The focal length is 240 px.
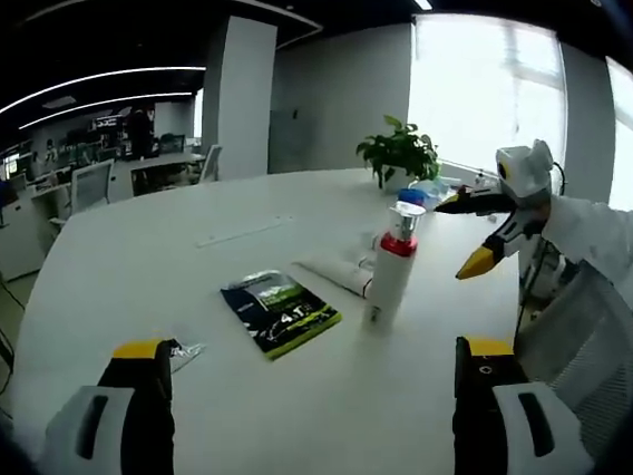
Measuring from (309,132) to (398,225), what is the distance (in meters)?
3.525

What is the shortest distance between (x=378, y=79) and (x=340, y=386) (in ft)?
10.095

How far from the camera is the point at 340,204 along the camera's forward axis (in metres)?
0.804

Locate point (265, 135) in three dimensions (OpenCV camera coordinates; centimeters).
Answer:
(-70.7, -142.2, 302.8)

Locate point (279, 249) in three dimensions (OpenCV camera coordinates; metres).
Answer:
(-0.077, 0.024, 0.482)

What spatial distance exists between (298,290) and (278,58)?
182.98 inches

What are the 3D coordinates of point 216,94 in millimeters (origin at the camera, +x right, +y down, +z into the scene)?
(-1274, -1828, 2419)

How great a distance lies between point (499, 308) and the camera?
12.75 inches

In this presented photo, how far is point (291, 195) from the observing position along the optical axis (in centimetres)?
86.3

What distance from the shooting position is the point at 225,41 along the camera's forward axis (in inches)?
81.02

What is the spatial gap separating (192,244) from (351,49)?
333.9 centimetres

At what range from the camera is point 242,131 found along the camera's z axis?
9.073 ft

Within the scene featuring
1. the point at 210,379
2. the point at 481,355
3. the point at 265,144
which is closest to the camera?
the point at 481,355

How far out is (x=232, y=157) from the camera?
2827mm

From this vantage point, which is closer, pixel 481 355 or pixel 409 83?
pixel 481 355

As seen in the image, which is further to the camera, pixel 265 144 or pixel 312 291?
pixel 265 144

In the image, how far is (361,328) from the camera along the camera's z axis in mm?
296

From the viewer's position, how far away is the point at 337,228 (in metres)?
0.607

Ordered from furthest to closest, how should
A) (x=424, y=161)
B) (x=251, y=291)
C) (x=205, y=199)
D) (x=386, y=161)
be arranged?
(x=386, y=161)
(x=424, y=161)
(x=205, y=199)
(x=251, y=291)

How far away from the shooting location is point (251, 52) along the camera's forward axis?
92.40 inches

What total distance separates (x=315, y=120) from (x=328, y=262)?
3307 mm

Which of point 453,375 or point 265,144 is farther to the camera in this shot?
point 265,144

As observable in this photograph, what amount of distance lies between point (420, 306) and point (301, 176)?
3.272 ft
